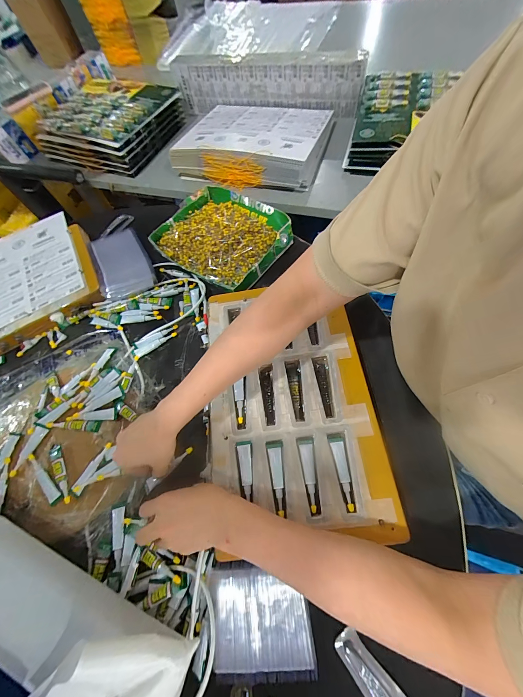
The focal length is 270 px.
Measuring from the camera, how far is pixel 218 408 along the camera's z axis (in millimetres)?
387

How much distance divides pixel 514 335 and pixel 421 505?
269 millimetres

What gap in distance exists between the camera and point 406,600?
8.04 inches

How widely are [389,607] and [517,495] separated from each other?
130mm

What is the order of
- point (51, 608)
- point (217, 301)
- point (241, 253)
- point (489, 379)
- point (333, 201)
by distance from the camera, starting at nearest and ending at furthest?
point (489, 379) < point (51, 608) < point (217, 301) < point (241, 253) < point (333, 201)

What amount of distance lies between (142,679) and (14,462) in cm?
35.3

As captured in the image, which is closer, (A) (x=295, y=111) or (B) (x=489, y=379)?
(B) (x=489, y=379)

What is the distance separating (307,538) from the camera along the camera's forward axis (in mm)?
250

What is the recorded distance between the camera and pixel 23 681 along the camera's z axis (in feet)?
0.78

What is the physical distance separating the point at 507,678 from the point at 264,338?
0.29 m

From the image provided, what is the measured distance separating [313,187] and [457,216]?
1.664ft

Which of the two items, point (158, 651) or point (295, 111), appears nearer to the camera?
point (158, 651)

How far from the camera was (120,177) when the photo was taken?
720 millimetres

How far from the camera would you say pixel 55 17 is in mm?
1021

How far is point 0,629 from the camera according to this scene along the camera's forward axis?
10.35 inches

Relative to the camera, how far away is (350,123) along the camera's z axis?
720mm

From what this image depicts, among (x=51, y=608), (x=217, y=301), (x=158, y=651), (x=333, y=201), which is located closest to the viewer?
(x=158, y=651)

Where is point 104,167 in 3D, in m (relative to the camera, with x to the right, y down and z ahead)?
(-0.425, -0.489, 0.724)

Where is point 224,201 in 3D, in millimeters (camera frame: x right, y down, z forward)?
(-85, -338, 614)

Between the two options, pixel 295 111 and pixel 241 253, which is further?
pixel 295 111

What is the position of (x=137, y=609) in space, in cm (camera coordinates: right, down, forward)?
(-14.1, 29.7, 30.3)

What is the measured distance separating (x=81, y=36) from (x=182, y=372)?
5.045 ft

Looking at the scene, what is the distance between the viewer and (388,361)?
0.42 metres
